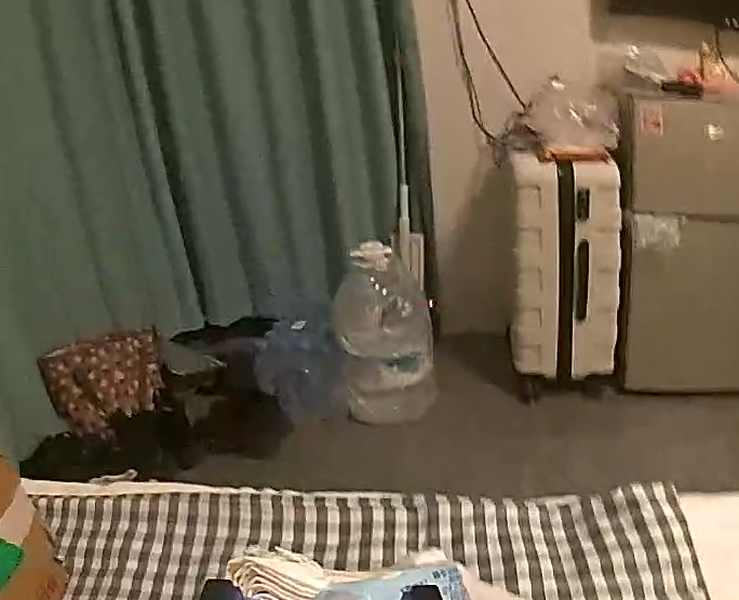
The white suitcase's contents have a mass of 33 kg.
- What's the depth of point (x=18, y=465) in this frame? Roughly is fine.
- 1.4 m
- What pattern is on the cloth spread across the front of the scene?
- It has a dark and white checked pattern.
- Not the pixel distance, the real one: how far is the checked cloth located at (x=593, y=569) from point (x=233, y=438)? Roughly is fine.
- 1.3 m
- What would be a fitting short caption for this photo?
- Cluttered room with a suitcase by a fridge
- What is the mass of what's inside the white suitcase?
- 33 kg
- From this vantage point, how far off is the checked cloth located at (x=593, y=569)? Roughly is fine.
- 0.4 m
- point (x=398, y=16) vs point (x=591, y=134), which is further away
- point (x=398, y=16)
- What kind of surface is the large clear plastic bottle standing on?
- It is standing on a plain, dark grey-brown floor.
